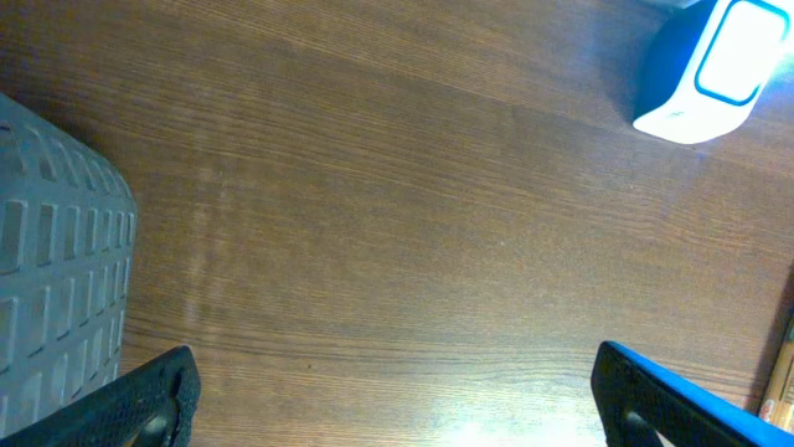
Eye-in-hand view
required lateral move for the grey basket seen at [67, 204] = left
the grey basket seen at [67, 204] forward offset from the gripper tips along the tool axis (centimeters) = 10
